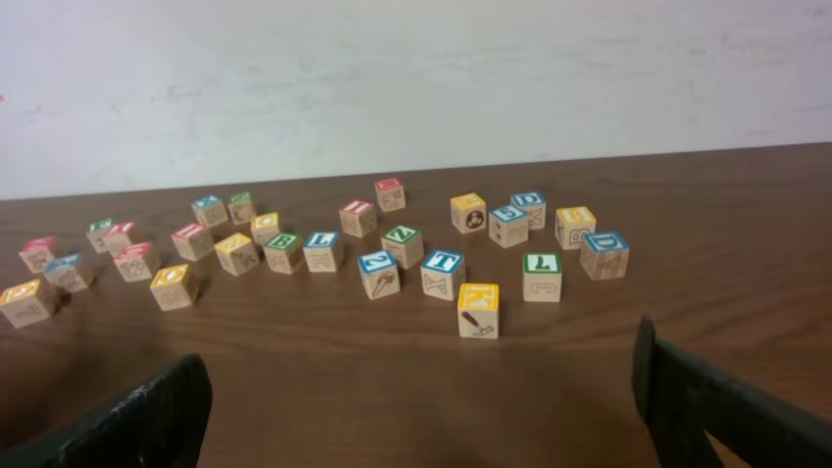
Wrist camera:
Query: If this photo were placed immediately to the right of another photo, would the plain-faced block seen at (605, 248) be closer to the join than to this photo's outer edge?
Result: no
Query: If every pixel's y were replaced by height minus y, which side would the plain-faced block seen at (605, 248) land on, left or right?
Result: right
